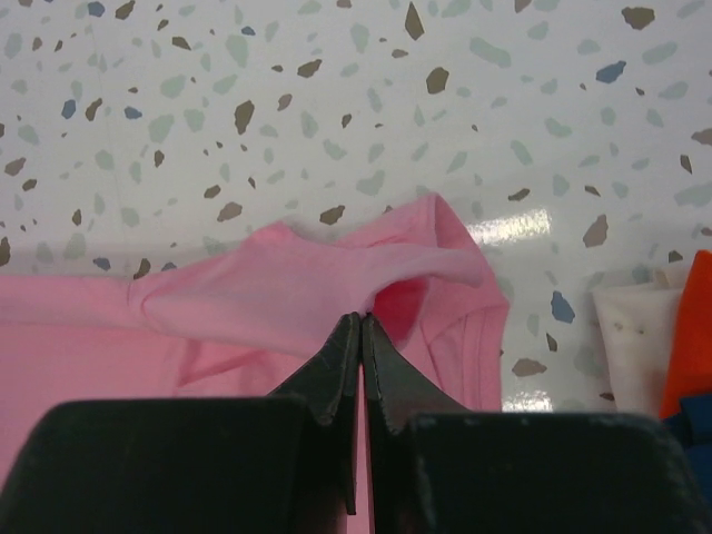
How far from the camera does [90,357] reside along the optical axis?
0.998 ft

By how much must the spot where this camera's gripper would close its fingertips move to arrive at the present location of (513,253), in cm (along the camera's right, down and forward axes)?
(9.8, -3.1, 13.7)

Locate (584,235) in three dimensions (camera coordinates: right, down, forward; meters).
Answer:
(0.141, -0.025, 0.279)

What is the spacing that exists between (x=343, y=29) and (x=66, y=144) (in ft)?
0.77

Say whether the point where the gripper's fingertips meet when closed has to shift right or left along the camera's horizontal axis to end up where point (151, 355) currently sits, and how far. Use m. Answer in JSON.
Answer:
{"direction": "left", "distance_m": 0.144}

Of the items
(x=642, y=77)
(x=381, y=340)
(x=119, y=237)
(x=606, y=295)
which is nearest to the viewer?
(x=381, y=340)

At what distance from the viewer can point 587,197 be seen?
27.9 centimetres

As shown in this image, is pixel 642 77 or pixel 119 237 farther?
pixel 119 237

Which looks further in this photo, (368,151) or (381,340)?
(368,151)

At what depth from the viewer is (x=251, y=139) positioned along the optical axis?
317 mm

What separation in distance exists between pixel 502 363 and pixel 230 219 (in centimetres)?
21.4

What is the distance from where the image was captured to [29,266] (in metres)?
0.34

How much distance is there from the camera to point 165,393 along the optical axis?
0.30 meters

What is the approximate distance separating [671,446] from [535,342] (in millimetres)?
267

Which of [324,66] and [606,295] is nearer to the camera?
[606,295]

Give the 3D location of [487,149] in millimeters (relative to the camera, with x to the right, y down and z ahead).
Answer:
(82, -83, 290)

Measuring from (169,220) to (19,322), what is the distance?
0.427 ft

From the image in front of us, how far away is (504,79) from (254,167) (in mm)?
183

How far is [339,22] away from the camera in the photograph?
0.31m

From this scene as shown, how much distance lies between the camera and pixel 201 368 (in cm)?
29.7

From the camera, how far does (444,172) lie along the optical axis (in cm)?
29.4

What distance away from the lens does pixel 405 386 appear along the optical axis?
85mm

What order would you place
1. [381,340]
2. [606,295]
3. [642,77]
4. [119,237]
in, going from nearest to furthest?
[381,340] < [606,295] < [642,77] < [119,237]

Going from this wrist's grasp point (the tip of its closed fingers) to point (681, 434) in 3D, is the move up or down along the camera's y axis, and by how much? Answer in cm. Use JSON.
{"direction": "down", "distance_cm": 5.2}

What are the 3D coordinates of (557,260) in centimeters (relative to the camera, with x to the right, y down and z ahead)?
(12.5, -0.8, 28.1)

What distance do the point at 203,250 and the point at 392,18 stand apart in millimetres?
213

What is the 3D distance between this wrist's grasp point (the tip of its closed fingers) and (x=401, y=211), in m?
0.15
